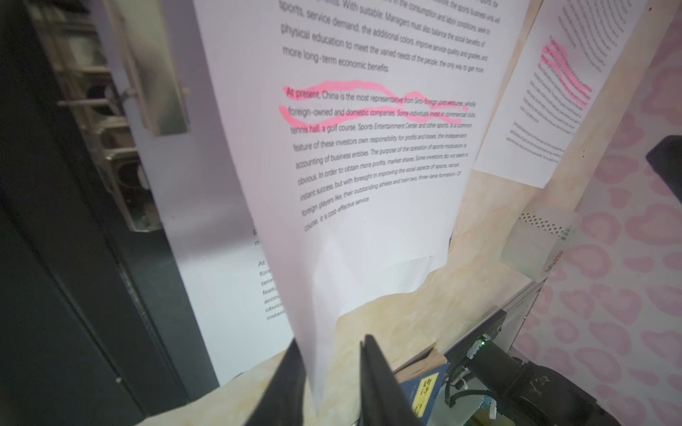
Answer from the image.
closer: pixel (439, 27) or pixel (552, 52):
Pixel (439, 27).
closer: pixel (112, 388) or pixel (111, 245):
Pixel (111, 245).
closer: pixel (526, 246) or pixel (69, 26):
Pixel (69, 26).
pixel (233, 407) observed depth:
0.165 m.
